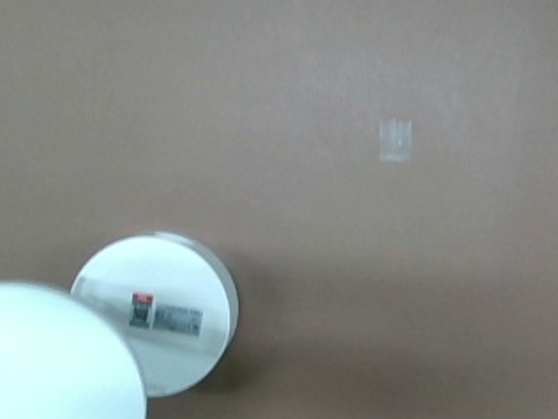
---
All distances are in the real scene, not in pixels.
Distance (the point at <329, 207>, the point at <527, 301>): 171 mm
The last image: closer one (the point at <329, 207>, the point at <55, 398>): the point at <55, 398>
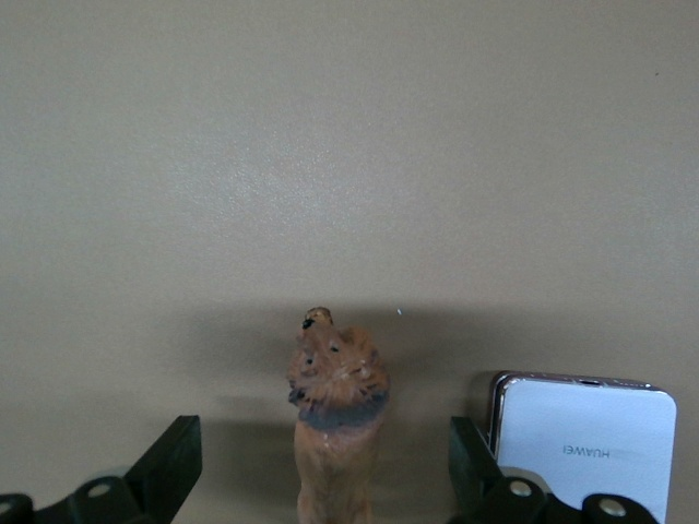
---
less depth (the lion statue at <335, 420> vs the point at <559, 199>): the lion statue at <335, 420>
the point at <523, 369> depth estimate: 194 mm
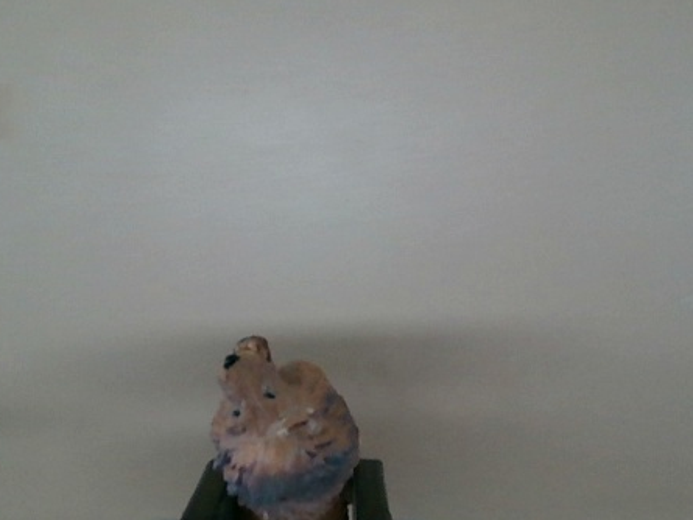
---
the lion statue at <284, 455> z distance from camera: 127 mm
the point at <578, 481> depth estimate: 340 mm
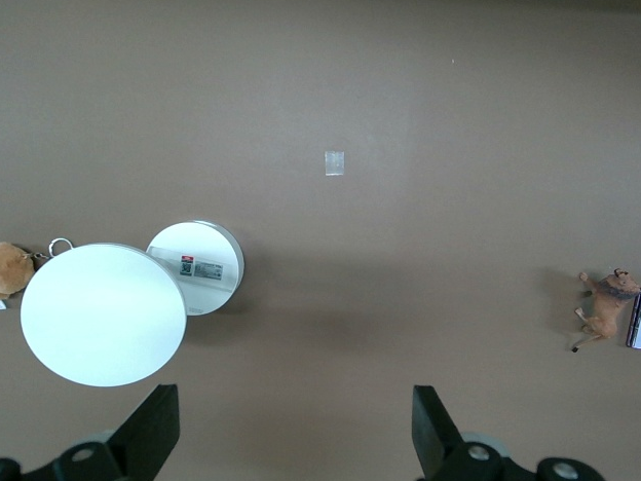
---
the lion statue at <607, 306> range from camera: 497 mm
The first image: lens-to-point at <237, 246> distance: 532 mm
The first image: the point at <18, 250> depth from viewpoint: 547 mm
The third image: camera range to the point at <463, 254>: 333 mm
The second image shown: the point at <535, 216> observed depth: 191 mm
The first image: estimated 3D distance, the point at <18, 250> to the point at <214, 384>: 181 mm
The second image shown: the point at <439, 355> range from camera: 193 mm
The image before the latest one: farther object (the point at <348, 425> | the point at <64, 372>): the point at <64, 372>
